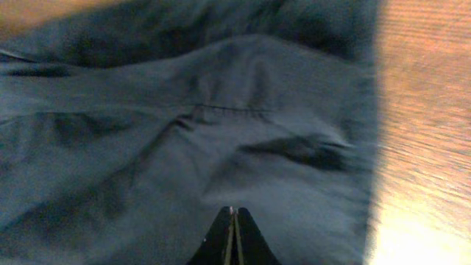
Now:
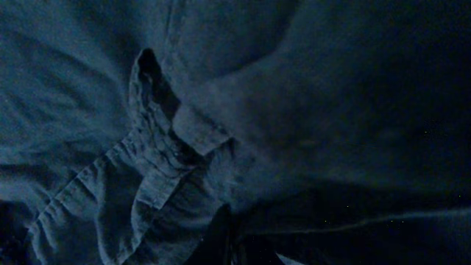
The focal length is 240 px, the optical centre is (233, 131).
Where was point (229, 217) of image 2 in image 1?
on the gripper
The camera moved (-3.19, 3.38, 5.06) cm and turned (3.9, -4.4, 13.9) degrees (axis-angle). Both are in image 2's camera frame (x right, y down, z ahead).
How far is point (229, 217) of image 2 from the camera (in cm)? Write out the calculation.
Match in image 1: it moves with the camera, so can't triangulate
Depth ≈ 8.5 cm
